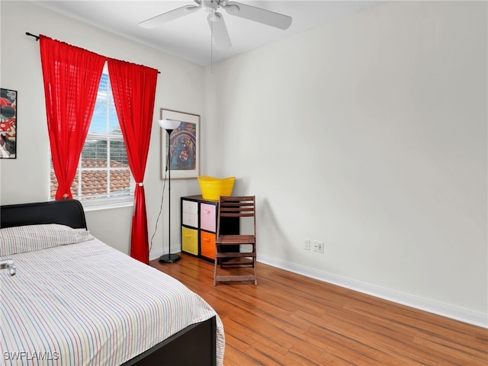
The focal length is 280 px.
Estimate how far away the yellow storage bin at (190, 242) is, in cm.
378.1
